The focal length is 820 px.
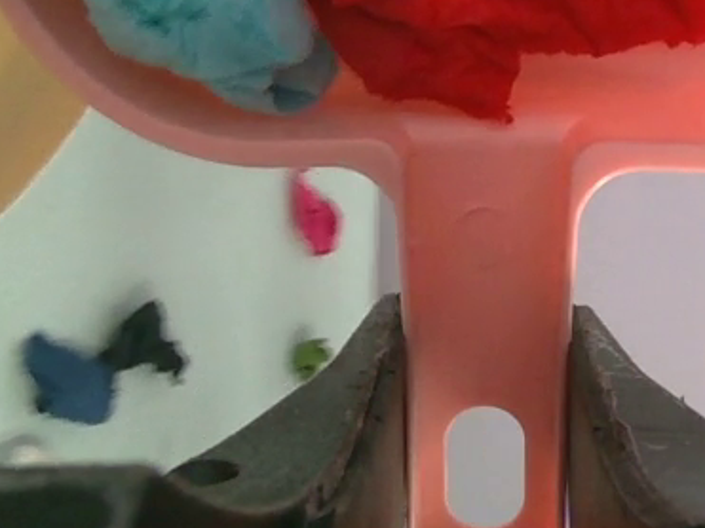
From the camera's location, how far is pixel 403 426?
11.5cm

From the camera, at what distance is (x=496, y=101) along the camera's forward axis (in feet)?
0.388

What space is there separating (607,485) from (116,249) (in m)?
0.473

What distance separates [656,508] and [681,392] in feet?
2.528

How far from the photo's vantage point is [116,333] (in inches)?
20.69

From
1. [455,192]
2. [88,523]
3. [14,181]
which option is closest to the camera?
[88,523]

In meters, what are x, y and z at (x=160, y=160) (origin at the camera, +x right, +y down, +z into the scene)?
(-0.120, -0.068, 0.557)

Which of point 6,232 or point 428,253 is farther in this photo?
point 6,232

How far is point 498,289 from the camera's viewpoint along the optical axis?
0.400ft

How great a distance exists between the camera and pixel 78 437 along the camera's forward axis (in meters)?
0.506

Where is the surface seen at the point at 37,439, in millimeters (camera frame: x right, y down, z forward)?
(-164, 93, 479)

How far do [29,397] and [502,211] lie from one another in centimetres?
40.9

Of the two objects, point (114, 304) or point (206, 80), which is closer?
point (206, 80)

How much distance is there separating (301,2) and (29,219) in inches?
15.03

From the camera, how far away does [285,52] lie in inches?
4.66

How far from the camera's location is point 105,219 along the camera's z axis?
0.514 m

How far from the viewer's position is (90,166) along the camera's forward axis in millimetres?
501

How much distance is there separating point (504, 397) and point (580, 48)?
0.055m

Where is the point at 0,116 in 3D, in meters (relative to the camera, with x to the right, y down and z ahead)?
(-0.061, -0.026, 0.157)

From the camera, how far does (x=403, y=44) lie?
121mm

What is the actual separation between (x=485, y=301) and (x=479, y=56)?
0.121ft

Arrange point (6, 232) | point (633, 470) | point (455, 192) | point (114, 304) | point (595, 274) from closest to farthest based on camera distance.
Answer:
point (633, 470) → point (455, 192) → point (6, 232) → point (114, 304) → point (595, 274)
